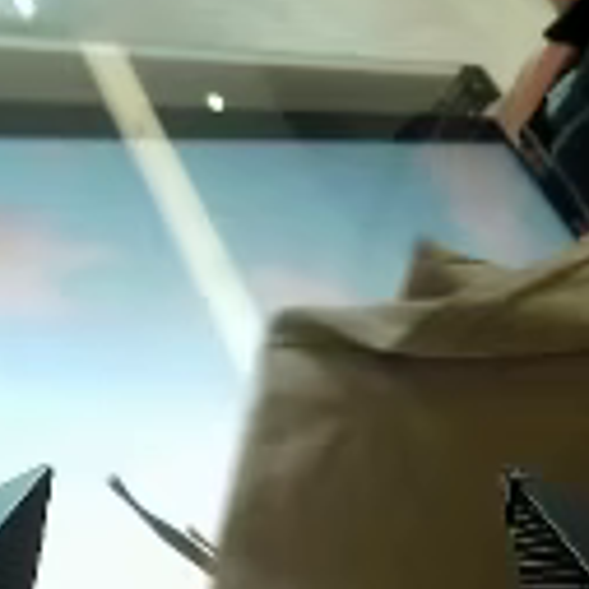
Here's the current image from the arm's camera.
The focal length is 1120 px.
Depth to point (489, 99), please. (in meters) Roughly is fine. about 1.08 meters
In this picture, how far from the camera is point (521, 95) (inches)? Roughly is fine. about 44 inches
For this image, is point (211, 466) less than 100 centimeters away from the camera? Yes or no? yes
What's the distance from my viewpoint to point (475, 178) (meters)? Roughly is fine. about 1.02 meters
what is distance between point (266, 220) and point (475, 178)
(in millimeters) about 250 millimeters
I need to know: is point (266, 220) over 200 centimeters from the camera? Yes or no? no
